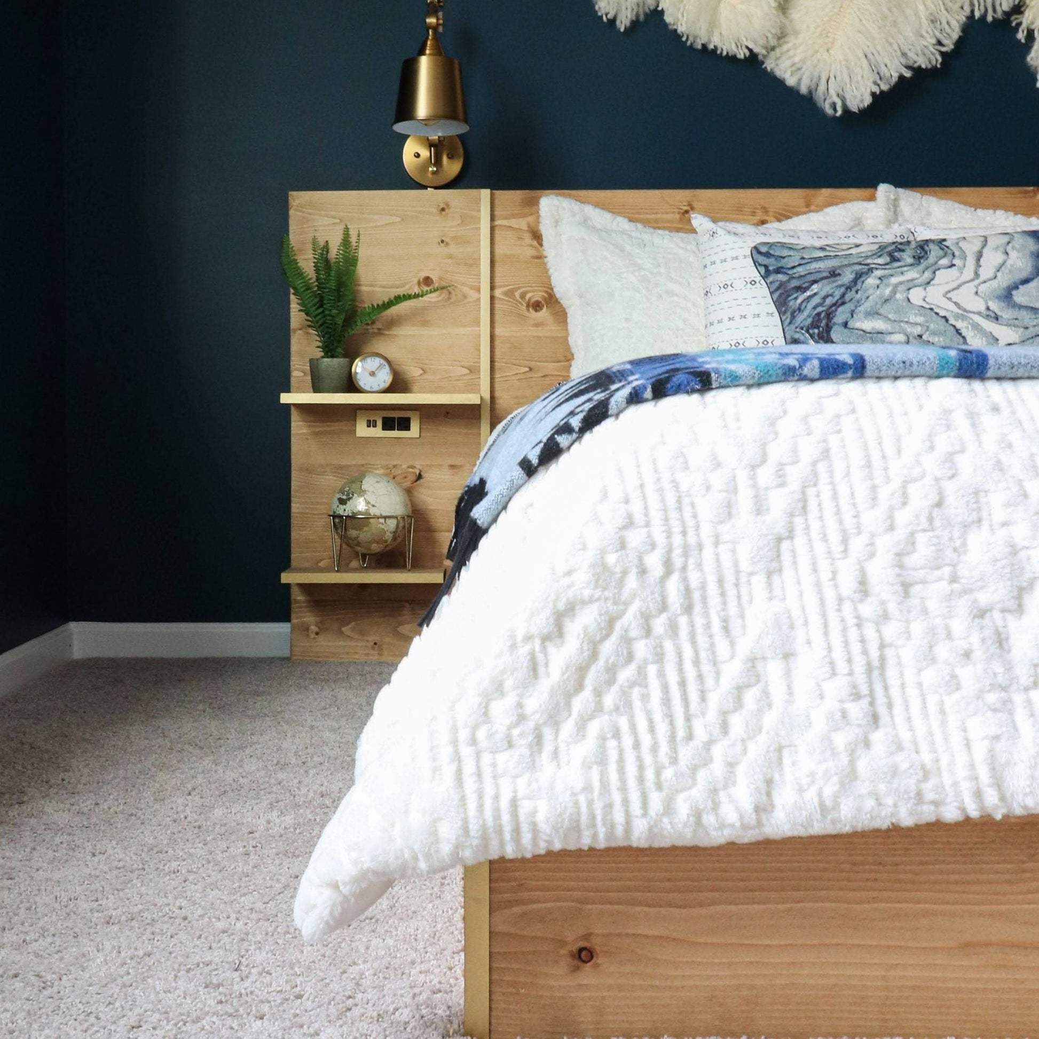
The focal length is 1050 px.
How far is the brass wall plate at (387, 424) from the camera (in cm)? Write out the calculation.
Opposite edges: (356, 423), (419, 424)
Physical size ≈ 16.2 cm
Size in the image = √((419 − 356)² + (424 − 423)²) = 63 px
Depth = focal length × physical size ÷ size in the image = 1050 × 16.2 ÷ 63 = 270.0 cm
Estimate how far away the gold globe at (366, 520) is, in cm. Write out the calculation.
Opposite edges: (371, 472), (371, 555)
Physical size ≈ 20.2 cm
Size in the image = 555 − 472 = 83 px
Depth = focal length × physical size ÷ size in the image = 1050 × 20.2 ÷ 83 = 255.5 cm
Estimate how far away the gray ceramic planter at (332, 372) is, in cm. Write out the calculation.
Opposite edges: (310, 374), (350, 374)
Physical size ≈ 10.0 cm
Size in the image = 350 − 310 = 40 px
Depth = focal length × physical size ÷ size in the image = 1050 × 10.0 ÷ 40 = 262.5 cm
